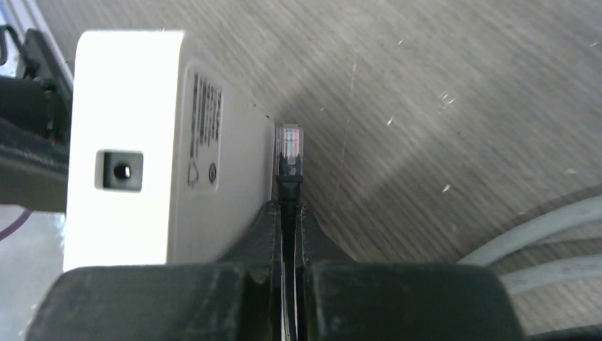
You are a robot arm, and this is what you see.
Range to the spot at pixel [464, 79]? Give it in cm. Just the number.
11.1
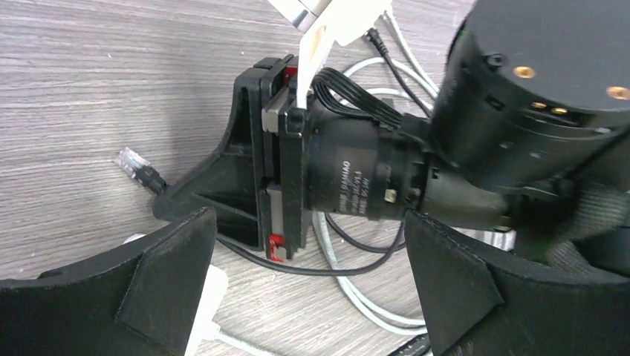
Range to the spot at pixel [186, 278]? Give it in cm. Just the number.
11.6
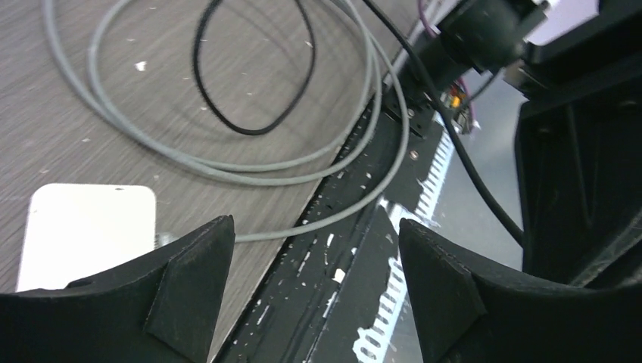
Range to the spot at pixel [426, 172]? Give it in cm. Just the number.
39.1
